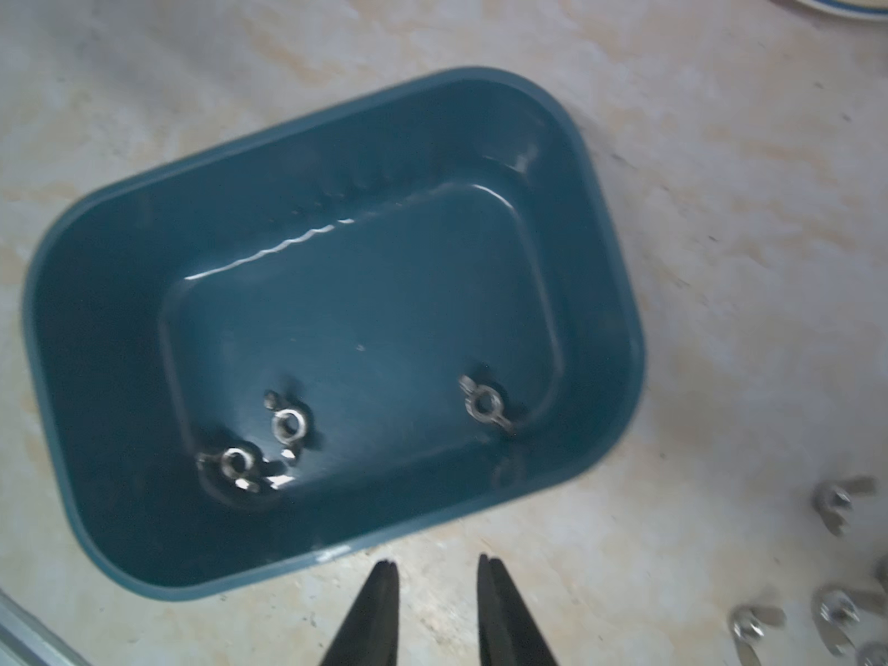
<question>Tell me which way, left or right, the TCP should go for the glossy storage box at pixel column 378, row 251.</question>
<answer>left</answer>
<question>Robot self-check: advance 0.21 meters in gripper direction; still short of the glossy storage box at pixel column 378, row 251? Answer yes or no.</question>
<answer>no</answer>
